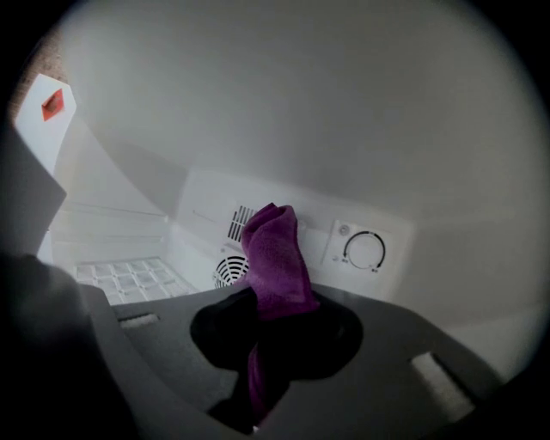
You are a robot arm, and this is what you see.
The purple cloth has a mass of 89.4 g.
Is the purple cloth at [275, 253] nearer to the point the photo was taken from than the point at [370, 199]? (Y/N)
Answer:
Y
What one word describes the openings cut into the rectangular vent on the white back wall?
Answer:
Slots
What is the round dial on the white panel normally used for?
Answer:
Adjusting a setting
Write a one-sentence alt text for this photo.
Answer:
A gripper holds a purple cloth inside a white compartment with vents and a round dial on its back wall.
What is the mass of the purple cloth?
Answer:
The purple cloth has a mass of 89.4 g.
